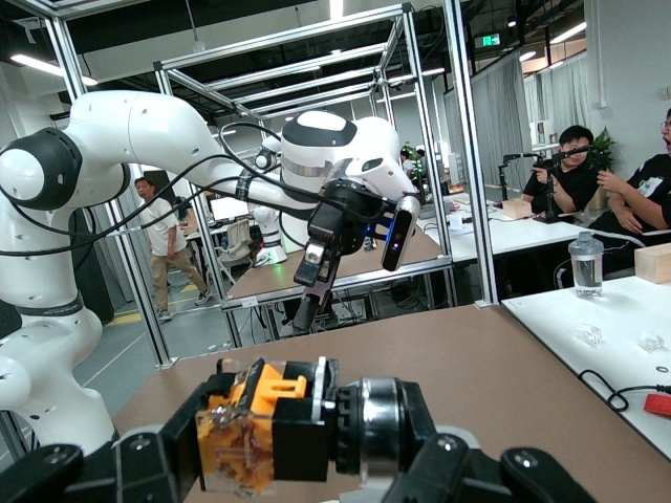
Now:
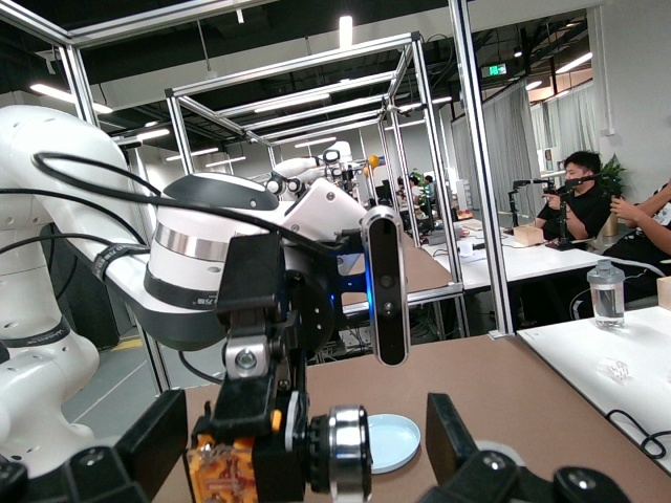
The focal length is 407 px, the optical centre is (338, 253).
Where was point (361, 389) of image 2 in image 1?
[353, 357]
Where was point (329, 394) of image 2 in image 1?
hidden
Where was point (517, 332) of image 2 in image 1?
[501, 302]
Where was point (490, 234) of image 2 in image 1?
[477, 207]
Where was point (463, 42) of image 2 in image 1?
[453, 15]
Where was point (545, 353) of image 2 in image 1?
[527, 321]
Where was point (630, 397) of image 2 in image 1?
[601, 359]
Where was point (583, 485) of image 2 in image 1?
on the gripper
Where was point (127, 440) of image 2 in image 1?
on the gripper
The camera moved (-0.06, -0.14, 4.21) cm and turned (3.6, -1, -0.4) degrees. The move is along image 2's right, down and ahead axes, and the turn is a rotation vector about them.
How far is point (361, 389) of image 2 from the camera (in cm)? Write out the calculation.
Match in image 1: (353, 357)
Lens distortion: small
Without the rotation = (353, 357) rotated by (-3.6, 1, 0.4) degrees = (360, 385)
Parallax in y = 385 - 389 = -4 px, too small to triangulate
Depth ≈ 114.4 cm
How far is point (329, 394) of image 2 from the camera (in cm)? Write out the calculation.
Match in image 1: hidden, so can't triangulate
Depth ≈ 114.7 cm
